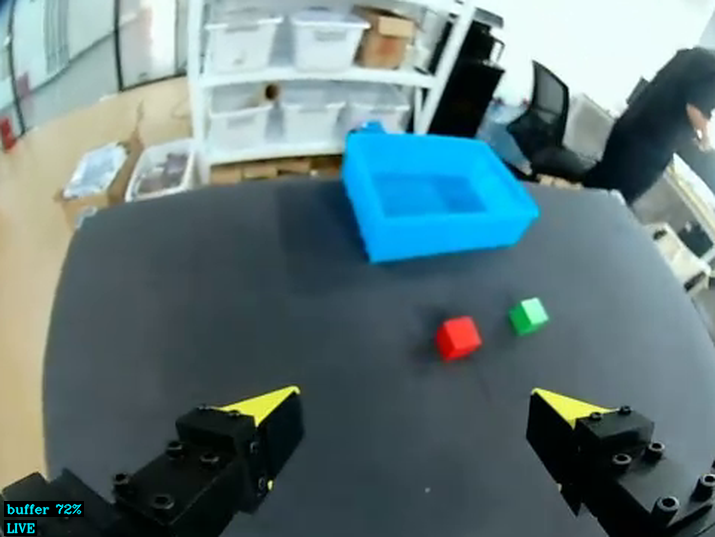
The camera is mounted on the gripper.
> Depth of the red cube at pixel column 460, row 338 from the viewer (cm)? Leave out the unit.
28.1
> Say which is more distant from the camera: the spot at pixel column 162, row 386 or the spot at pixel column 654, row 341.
spot at pixel column 654, row 341
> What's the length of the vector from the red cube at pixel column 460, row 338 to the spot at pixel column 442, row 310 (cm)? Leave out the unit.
5.5
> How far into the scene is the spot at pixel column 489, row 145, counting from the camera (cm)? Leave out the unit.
177.8
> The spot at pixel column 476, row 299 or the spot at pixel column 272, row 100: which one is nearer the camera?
spot at pixel column 476, row 299
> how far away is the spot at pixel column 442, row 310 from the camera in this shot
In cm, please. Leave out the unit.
33.1
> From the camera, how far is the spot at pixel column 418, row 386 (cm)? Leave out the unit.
27.7
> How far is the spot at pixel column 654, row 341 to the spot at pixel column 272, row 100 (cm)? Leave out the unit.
150.5
